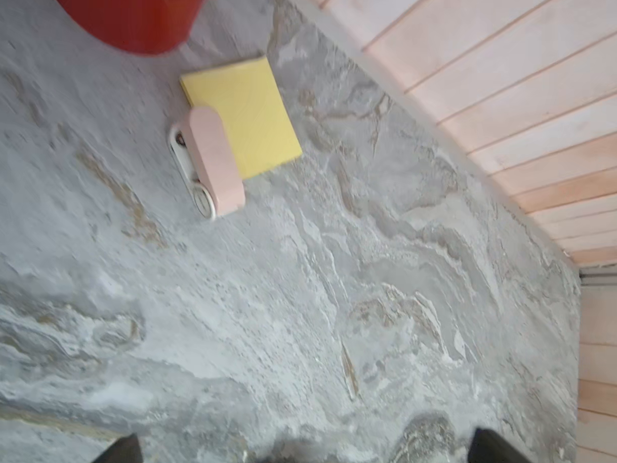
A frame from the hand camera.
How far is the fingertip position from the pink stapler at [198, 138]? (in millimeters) 180
